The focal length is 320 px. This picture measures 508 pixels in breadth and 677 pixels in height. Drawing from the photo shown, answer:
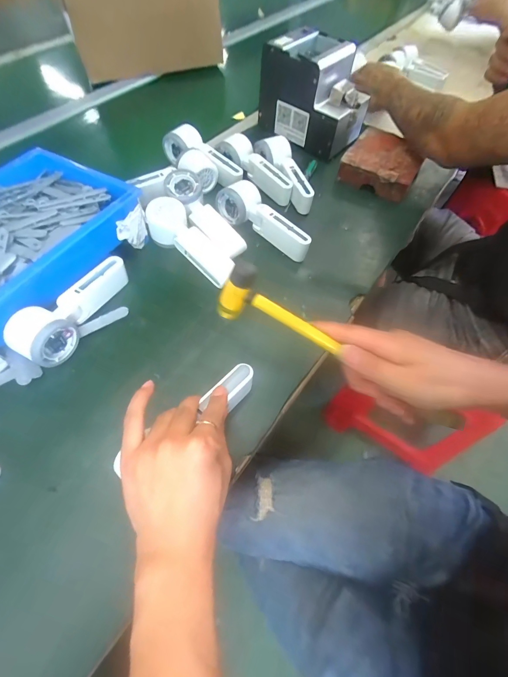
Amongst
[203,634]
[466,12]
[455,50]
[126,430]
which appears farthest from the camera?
[455,50]

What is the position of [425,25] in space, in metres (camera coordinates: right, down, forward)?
(0.625, -1.142, 1.168)

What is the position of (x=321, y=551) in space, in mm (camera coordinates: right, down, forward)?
(85, 269, 406)

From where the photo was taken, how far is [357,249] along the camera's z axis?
1.717 feet

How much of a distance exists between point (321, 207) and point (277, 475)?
1.505 ft

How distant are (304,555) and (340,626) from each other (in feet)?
0.251

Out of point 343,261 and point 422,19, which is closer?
point 343,261

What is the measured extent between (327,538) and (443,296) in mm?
508

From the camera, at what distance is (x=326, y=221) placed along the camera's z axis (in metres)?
0.555

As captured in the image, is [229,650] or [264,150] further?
[229,650]

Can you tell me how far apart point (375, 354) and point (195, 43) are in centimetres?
99.6

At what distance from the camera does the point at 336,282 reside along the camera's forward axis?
0.477 m

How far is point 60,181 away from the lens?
492mm

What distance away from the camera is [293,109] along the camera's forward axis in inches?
24.62

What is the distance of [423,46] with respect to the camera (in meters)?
1.191

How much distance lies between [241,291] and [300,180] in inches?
13.55

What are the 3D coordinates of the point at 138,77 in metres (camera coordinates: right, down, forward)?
(-0.308, -0.700, 0.863)

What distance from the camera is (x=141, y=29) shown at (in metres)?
0.801

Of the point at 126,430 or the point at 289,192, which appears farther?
the point at 289,192

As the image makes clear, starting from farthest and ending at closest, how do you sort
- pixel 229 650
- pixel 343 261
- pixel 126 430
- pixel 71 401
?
pixel 229 650 → pixel 343 261 → pixel 71 401 → pixel 126 430

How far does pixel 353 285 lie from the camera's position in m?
0.476

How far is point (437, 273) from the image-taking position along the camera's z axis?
710 mm

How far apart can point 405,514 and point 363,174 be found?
550mm
